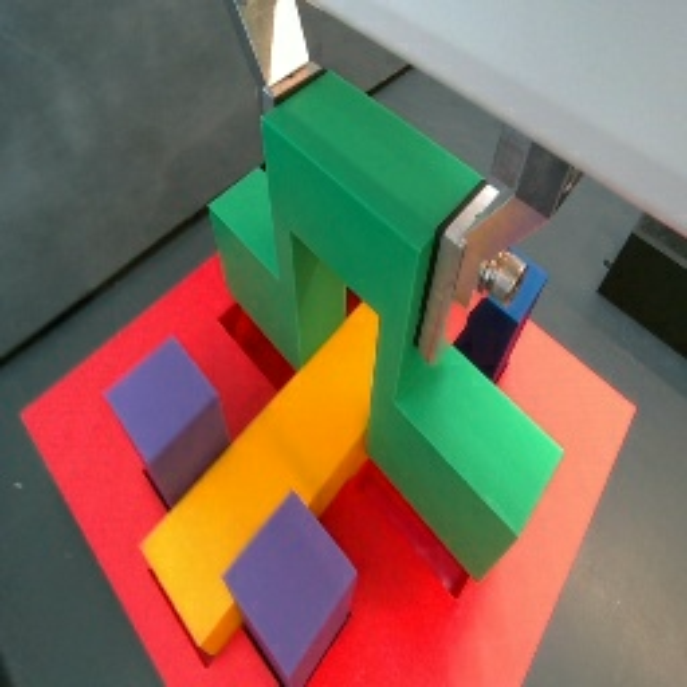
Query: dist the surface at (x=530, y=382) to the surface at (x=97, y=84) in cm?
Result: 33 centimeters
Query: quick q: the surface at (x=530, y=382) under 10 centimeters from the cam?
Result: Nope
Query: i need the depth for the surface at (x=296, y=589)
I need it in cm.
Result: 13 centimeters
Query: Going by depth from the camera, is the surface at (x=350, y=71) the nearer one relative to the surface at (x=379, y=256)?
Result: Nope
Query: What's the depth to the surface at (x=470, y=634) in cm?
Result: 17 centimeters
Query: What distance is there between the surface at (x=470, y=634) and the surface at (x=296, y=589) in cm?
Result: 9 centimeters
